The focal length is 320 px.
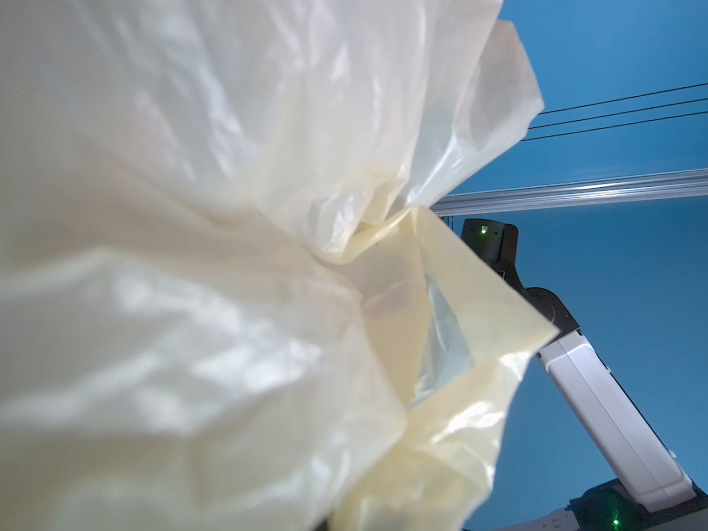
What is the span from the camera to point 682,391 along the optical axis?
0.693 m

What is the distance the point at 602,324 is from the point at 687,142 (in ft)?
1.333

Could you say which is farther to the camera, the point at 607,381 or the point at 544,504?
the point at 544,504

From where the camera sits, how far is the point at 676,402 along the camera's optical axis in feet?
2.263

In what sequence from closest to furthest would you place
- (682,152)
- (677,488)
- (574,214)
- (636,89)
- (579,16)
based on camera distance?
1. (677,488)
2. (579,16)
3. (636,89)
4. (682,152)
5. (574,214)

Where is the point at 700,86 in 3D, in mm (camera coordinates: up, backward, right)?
(306, -611, 633)

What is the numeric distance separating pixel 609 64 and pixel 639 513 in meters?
0.650

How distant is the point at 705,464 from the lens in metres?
0.646

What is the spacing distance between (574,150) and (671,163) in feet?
0.719

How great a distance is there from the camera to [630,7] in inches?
20.26

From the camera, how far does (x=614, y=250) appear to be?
825mm

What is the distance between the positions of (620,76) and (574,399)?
0.578m

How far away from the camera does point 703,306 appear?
729 mm

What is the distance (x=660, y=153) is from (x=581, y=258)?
0.265m

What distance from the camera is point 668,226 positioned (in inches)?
31.66

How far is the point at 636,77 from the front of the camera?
61.1 centimetres

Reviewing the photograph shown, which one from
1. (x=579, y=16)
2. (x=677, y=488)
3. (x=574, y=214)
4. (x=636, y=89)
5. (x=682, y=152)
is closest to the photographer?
(x=677, y=488)

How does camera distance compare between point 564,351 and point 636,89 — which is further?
point 636,89

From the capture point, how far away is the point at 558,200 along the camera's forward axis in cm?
89.7

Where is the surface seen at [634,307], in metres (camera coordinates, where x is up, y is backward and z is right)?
(-0.088, -0.770, 0.641)

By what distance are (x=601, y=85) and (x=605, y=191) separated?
31.4cm

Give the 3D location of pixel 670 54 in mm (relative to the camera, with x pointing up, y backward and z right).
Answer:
(338, -569, 543)

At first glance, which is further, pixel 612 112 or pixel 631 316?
pixel 631 316
